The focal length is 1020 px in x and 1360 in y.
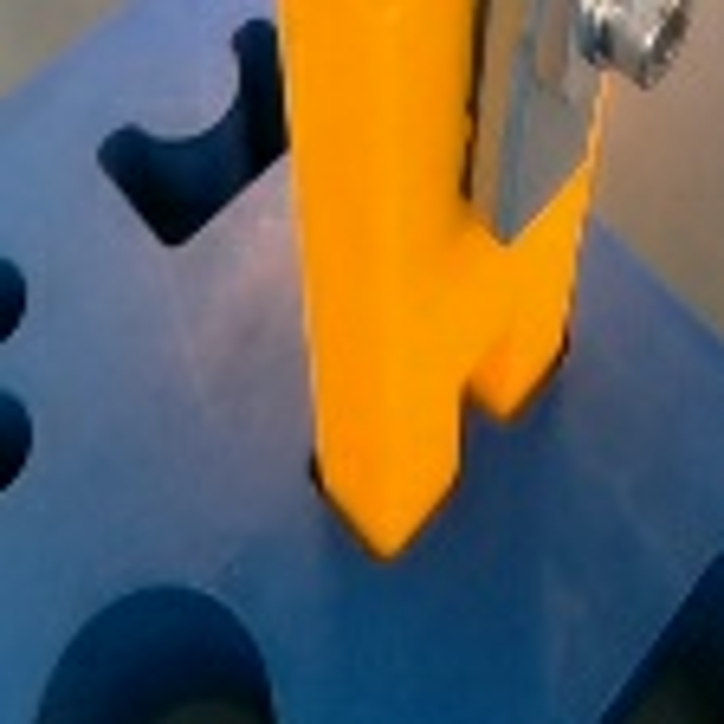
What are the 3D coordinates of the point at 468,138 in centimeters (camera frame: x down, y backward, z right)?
(-2.2, -13.3, 1.4)

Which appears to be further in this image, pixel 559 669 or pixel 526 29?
pixel 559 669

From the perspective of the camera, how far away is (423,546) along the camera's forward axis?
0.191m

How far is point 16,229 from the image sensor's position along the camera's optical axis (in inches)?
8.86

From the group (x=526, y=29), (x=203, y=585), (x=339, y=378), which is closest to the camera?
(x=526, y=29)

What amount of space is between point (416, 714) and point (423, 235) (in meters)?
0.072

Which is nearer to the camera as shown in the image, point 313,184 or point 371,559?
point 313,184

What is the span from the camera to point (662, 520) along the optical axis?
19.2 centimetres

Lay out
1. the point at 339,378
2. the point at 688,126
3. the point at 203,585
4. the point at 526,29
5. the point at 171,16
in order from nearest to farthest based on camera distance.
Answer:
the point at 526,29, the point at 339,378, the point at 203,585, the point at 171,16, the point at 688,126

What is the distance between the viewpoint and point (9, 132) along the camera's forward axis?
23.7 centimetres

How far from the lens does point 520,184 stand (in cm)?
12.7

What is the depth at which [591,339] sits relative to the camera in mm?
209

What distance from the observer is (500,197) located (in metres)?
0.128

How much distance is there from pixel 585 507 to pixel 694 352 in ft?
0.121

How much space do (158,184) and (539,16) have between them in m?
0.150

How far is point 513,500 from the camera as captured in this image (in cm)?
19.5

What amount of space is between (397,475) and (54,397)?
0.253ft

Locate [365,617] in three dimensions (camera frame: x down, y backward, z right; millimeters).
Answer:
(35, -186, 1)

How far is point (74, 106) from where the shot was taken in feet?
0.785

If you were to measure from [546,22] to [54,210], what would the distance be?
0.145m

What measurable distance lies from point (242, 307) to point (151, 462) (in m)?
0.032

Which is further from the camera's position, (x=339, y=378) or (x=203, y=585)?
(x=203, y=585)

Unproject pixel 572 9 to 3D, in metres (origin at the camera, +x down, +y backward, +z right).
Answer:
(-0.030, -0.112, 0.024)
